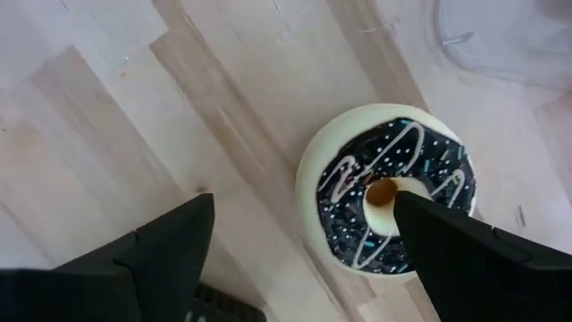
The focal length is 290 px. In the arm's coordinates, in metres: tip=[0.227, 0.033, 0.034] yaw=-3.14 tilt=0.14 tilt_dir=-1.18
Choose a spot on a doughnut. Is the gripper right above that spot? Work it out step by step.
Doughnut: pixel (386, 150)
Spot straight below the gripper: (311, 193)
Offset right in the picture ≈ 0.030 m
Offset up in the picture ≈ 0.019 m
Picture right, in the arm's axes = (cos(yaw), sin(yaw)) = (cos(-3.14), sin(-3.14)) = (-1.000, -0.002)
Picture up, in the arm's axes = (-sin(yaw), cos(yaw)) = (0.002, -1.000)
Move = offset right · picture right + offset up · picture up = 0.030 · (-1.000, -0.002) + 0.019 · (0.002, -1.000) = (-0.030, -0.019) m
Target = tip + move = (0.227, 0.033) + (-0.030, -0.019) = (0.197, 0.014) m
Length of the move = √((-0.030)² + (-0.019)²) = 0.036 m
Lined up (within 0.02 m)? 0.036 ≥ 0.02, so no
